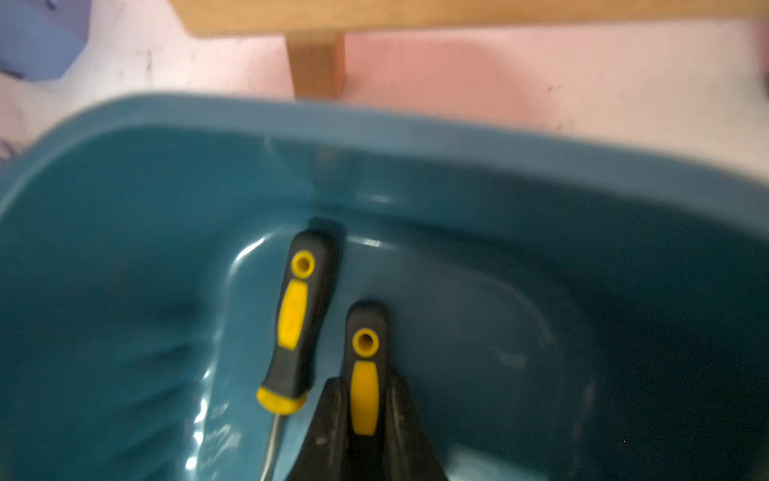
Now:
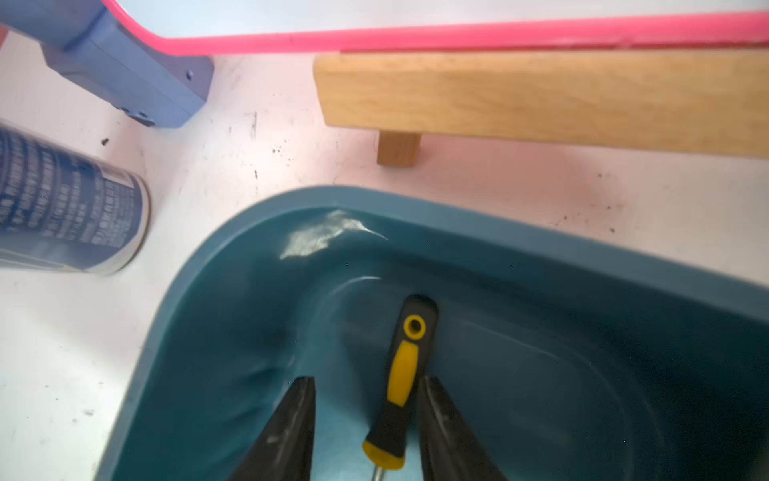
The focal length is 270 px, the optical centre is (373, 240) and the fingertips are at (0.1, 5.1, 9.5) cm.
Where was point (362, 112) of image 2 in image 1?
[231, 8]
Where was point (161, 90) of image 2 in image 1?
[18, 28]
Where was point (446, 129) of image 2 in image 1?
[336, 20]
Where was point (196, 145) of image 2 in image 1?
[83, 98]
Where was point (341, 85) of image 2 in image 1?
out of view
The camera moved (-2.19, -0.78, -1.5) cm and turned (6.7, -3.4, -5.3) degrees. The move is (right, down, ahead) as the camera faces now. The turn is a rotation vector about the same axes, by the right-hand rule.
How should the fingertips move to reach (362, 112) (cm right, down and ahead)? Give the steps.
In image 1: (231, 8)
Lens distortion: small
With the camera's turn undone = (231, 8) rotated by (-6.7, 3.4, 5.3) degrees = (280, 53)
Parallax in x = 280 - 362 = -82 px
Pixels from centre = 280 - 373 = -93 px
Depth = (focal length * move right - pixels from centre * move ahead) / parallax = (270 * (-2.19) - (-93) * (-1.5)) / (-82) = (-591.3 - 139.5) / (-82) = -730.8 / (-82) = 8.9 cm
Right of the camera: about -0.4 cm
Down from the camera: about -4.0 cm
From the fingertips = (right, down, depth) - fingertips = (-0.4, -4.0, 8.9) - (0.1, 5.1, 9.5) = (-0.5, -9.1, -0.6) cm
Would closing now pinch that exact spot? no
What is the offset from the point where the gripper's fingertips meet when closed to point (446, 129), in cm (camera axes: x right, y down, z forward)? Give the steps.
In image 1: (336, 20)
Lens distortion: small
With the camera's turn undone = (336, 20) rotated by (-6.7, 3.4, 5.3) degrees = (372, 67)
Parallax in x = 372 - 446 = -74 px
Pixels from centre = 372 - 373 = -1 px
Depth = (focal length * move right - pixels from centre * move ahead) / parallax = (270 * (-2.19) - (-1) * (-1.5)) / (-74) = (-591.3 - 1.5) / (-74) = -592.8 / (-74) = 8.0 cm
Right of the camera: about 2.2 cm
Down from the camera: about -3.1 cm
From the fingertips = (right, down, depth) - fingertips = (2.2, -3.1, 8.0) - (0.1, 5.1, 9.5) = (2.1, -8.2, -1.5) cm
Would closing now pinch that exact spot? no
